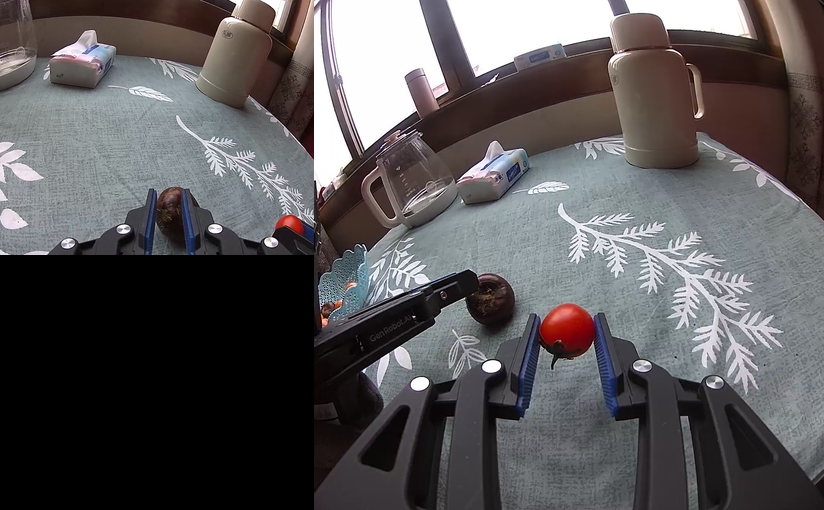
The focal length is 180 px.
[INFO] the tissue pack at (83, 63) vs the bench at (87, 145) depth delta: 8.0 centimetres
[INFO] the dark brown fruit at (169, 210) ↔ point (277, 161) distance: 22.5 centimetres
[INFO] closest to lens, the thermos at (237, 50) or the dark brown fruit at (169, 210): the dark brown fruit
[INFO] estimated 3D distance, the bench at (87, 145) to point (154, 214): 12.2 centimetres
